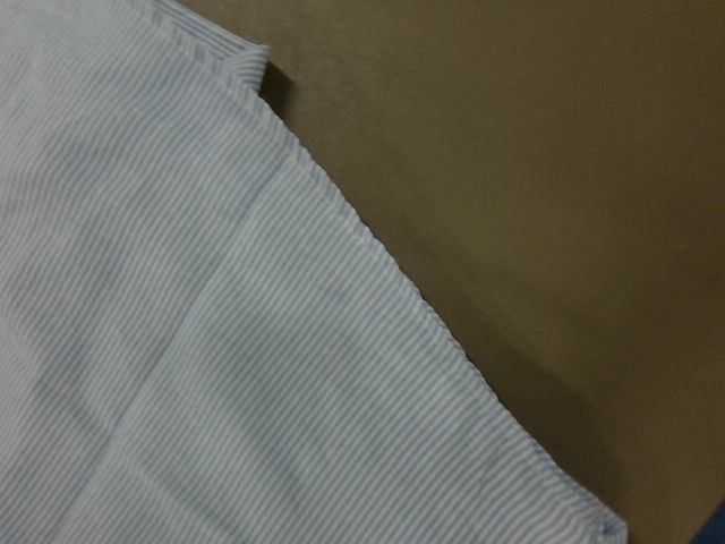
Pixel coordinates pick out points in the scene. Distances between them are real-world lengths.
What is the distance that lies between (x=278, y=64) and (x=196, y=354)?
116 mm

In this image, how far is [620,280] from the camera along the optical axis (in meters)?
0.172

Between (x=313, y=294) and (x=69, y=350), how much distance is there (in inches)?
3.97

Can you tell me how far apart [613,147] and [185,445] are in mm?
182

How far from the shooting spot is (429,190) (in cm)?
18.8

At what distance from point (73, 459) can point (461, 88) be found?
0.657 ft

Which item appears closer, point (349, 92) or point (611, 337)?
point (611, 337)

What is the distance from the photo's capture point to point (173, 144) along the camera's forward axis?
7.75 inches

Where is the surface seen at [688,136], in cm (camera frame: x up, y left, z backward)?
(4.4, -10.6, -17.1)

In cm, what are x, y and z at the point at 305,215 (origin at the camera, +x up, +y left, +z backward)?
(1.9, 2.0, -18.0)

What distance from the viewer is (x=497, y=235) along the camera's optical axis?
182mm

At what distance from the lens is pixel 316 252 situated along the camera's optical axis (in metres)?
0.180

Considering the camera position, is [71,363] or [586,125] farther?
[71,363]

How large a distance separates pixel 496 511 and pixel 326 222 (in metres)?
0.108

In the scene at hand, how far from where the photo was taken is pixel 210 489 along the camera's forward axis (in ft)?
0.609

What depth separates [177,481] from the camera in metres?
0.187

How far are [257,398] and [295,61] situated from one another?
5.07 inches

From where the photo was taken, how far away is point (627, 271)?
0.171 m

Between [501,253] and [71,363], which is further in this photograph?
[71,363]

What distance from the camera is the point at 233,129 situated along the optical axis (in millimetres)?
187

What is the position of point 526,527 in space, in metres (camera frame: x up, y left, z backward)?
(-0.079, -0.050, -0.160)
